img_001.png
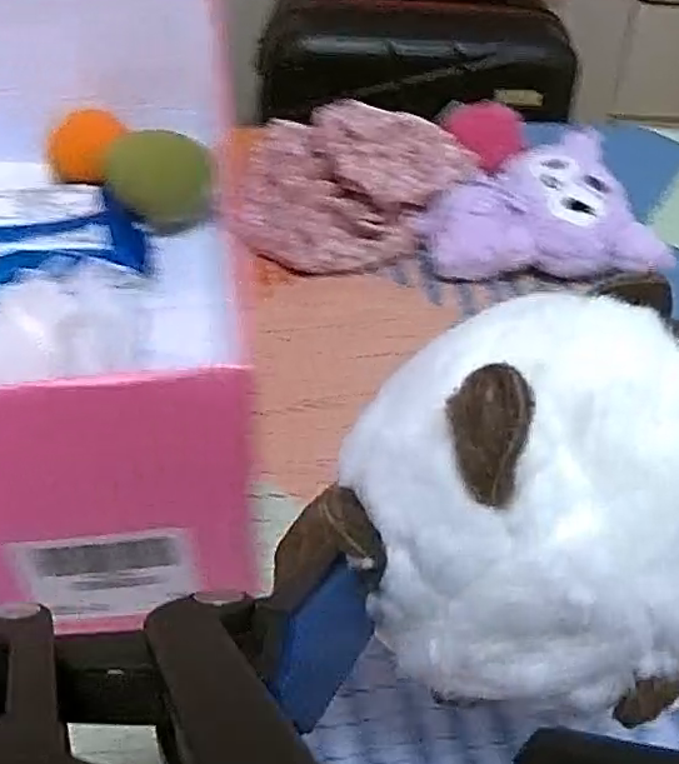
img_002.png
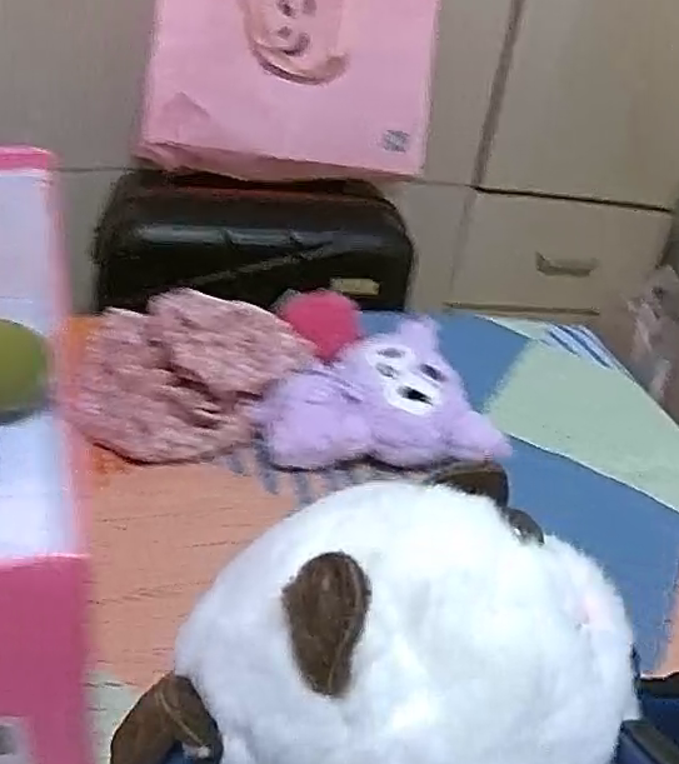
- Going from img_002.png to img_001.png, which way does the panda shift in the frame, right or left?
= right
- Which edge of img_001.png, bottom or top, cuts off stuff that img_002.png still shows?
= top
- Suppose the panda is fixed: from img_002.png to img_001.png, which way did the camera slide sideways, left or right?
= left
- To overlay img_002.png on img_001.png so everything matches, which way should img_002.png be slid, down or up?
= up
